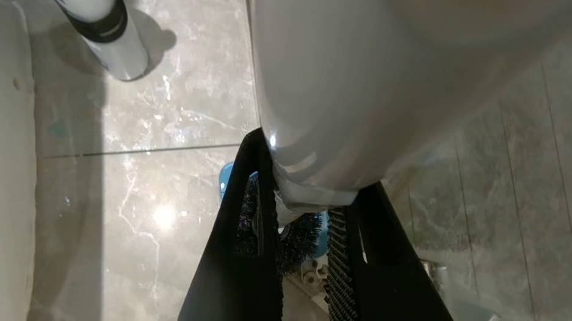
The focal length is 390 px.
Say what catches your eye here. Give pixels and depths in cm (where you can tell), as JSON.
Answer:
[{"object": "handle", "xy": [343, 75]}, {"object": "white bottle", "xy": [94, 14], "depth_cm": 36.4}]

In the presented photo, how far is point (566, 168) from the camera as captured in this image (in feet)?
2.014

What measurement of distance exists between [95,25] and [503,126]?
0.572m

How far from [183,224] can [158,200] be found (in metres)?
0.048

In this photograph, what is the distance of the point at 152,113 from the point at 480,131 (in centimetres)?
48.2

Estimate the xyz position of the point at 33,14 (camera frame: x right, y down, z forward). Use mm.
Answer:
(-361, -210, 539)

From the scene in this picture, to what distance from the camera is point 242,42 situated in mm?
570

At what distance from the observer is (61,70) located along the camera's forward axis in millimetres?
536

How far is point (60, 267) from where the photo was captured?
505 mm

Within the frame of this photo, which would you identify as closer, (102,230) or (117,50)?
(117,50)

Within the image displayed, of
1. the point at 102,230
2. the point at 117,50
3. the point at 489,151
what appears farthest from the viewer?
the point at 489,151

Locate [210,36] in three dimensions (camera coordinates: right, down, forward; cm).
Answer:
(-11.0, -18.0, 56.6)

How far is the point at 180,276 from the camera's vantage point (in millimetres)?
522

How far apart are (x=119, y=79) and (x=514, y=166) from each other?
590mm

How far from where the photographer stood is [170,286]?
0.520 m

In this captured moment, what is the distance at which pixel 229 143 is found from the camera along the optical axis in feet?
1.798

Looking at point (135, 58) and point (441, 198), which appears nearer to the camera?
point (135, 58)

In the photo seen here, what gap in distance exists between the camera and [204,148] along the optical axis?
54.4 cm
